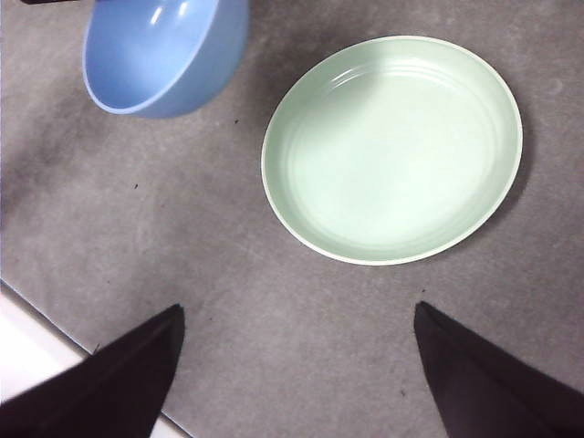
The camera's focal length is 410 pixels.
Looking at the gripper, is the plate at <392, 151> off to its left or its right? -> right
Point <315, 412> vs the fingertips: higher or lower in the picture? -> lower
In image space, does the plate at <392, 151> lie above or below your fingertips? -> above
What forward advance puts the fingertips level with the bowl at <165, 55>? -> 10 inches
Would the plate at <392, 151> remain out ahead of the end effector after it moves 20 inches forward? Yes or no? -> no
